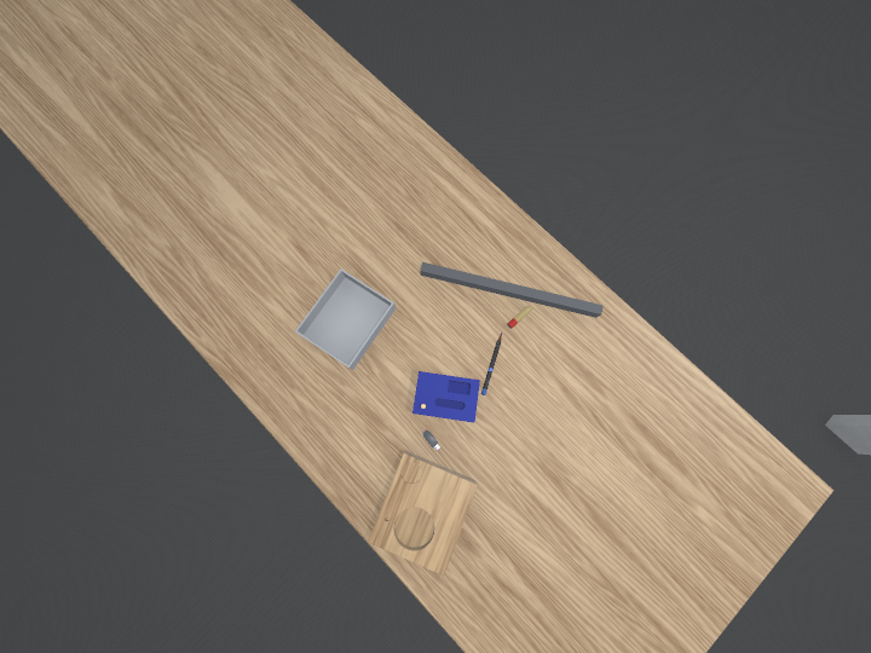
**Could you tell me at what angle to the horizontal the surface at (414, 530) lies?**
~0°

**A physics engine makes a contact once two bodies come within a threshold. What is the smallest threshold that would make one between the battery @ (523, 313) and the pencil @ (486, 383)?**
~1.5 centimetres

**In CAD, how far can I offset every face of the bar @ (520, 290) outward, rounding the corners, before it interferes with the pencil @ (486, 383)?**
~6.0 centimetres

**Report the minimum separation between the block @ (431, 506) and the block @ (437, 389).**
~5.5 centimetres

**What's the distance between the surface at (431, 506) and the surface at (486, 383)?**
~19.0 centimetres

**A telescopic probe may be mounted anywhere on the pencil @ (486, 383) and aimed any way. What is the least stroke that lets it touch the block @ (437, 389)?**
~1.1 centimetres

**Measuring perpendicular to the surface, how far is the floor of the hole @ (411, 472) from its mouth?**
~0.4 centimetres

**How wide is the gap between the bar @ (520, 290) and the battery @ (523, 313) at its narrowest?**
~0.9 centimetres

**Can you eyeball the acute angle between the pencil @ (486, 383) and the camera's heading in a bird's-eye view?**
~18°

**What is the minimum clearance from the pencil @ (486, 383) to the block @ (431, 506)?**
~11.8 centimetres

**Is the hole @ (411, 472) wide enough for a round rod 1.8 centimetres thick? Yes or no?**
yes

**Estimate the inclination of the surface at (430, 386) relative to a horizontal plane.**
~0°

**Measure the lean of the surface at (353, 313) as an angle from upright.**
~90°

